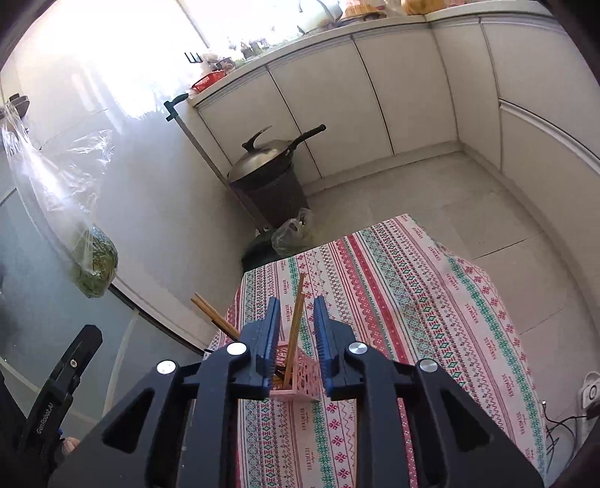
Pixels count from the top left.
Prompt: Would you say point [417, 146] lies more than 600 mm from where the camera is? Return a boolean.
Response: true

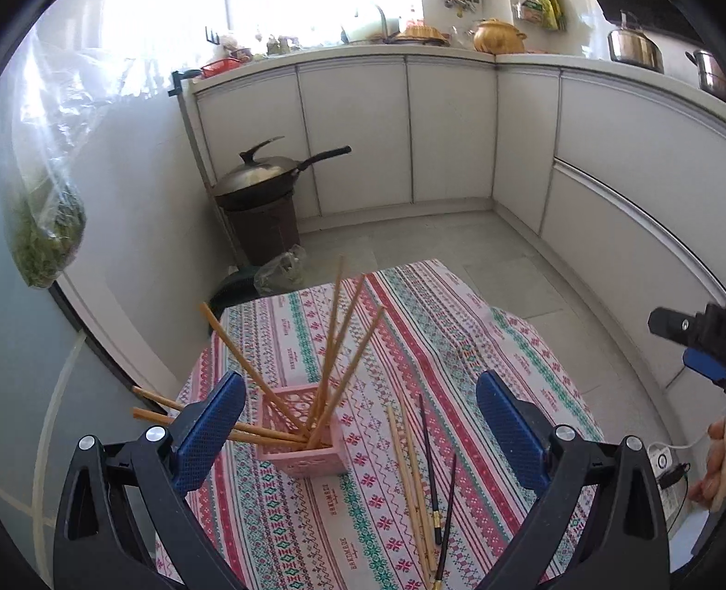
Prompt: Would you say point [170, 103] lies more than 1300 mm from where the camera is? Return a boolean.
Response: false

